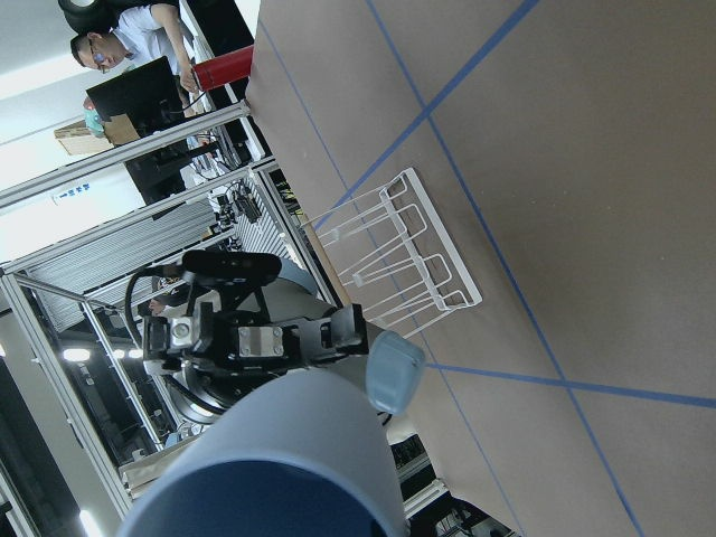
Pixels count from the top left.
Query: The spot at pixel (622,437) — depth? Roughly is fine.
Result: About 62 cm.
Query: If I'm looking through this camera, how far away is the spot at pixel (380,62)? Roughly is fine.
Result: About 71 cm.
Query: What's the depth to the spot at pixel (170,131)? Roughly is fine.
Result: About 133 cm.
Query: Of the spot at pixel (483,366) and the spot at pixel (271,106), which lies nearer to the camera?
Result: The spot at pixel (483,366).
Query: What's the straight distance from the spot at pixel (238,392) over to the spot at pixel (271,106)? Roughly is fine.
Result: About 97 cm.
